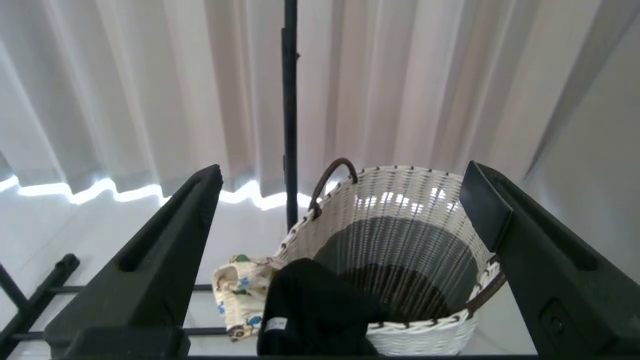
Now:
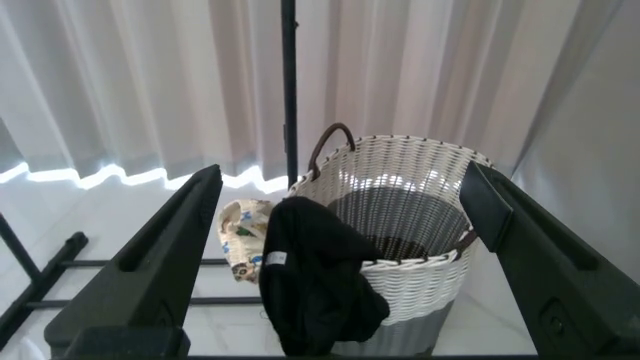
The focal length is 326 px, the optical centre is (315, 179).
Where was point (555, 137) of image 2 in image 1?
[561, 157]
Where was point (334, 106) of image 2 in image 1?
[335, 119]
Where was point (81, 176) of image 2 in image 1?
[73, 191]
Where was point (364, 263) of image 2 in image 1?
[369, 326]
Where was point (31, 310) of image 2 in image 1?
[17, 342]
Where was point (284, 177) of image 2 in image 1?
[282, 194]
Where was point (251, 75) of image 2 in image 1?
[249, 91]
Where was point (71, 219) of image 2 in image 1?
[62, 239]
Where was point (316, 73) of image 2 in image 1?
[316, 90]
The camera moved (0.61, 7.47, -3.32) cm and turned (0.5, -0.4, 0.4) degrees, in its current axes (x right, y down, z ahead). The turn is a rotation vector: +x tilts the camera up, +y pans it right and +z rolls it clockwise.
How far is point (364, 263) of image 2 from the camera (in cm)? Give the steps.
Same point in image 1: (369, 326)
Lens distortion: small
With the camera's turn undone = (369, 326) rotated by (-0.5, 0.4, -0.4) degrees = (373, 329)
Shift in y = 329 - 263 = 66 px
Pixels from centre = 329 - 179 = 150 px
Depth = (focal length × move down - pixels from centre × move ahead) / shift = (326 × 7.47 - 150 × (-3.32)) / 66 = (2435.22 - (-498)) / 66 = 2933.22 / 66 = 44.4 cm
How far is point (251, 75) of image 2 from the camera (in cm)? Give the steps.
Same point in image 1: (249, 91)
Lens distortion: small
With the camera's turn undone = (249, 91) rotated by (-0.5, 0.4, -0.4) degrees = (251, 95)
Shift in y = 95 - 75 = 20 px
Pixels from centre = 95 - 179 = -84 px
Depth = (focal length × move down - pixels from centre × move ahead) / shift = (326 × 7.47 - (-84) × (-3.32)) / 20 = (2435.22 - 278.88) / 20 = 2156.34 / 20 = 107.8 cm
